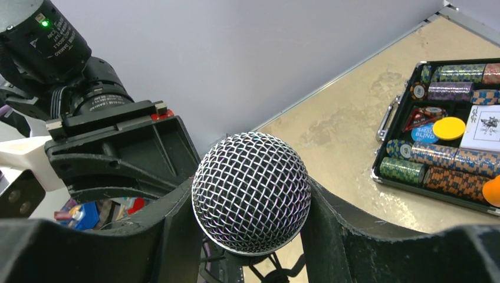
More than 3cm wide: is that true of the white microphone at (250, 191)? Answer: yes
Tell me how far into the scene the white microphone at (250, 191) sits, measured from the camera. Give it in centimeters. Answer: 9.0cm
